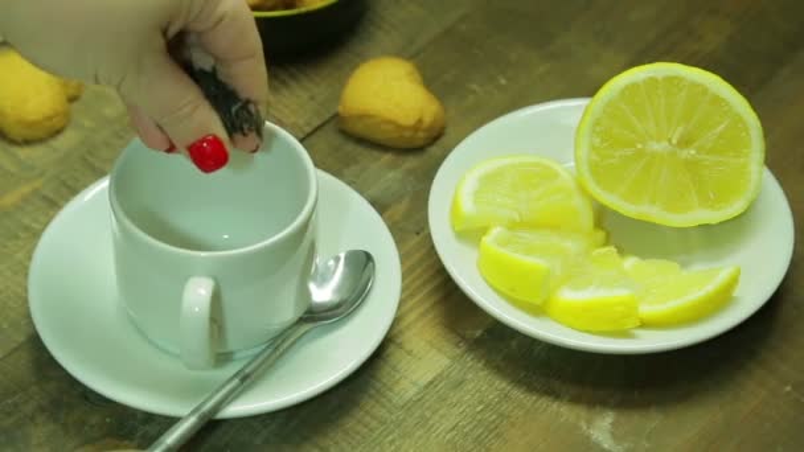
Compute the norm of the vector from the cookie near (390, 105) to the surface at (530, 382). Report lengths in inches.
about 5.8 inches
What distance separates the white saucer near (163, 376) from the camera (inches)?
about 22.0 inches
How far does the camera sit from the cookie near (390, 105) (inches)?
about 26.5 inches
Tell me how far into the scene the lemon slice near (671, 146) sits, measured from the camera. Report lengths in inches.
about 24.9 inches
From where this photo was taken, how far away is the surface at (76, 216) (inches)?
about 23.7 inches
how far is it the lemon slice near (671, 146) to the white saucer near (163, 376)
Report lengths in inches.
about 8.9 inches
what's the real distance the surface at (87, 275) to the surface at (249, 139)
Report lengths in inches.
about 3.4 inches
How far is the surface at (87, 275) from where the picture was taken (inches)?
about 23.1 inches
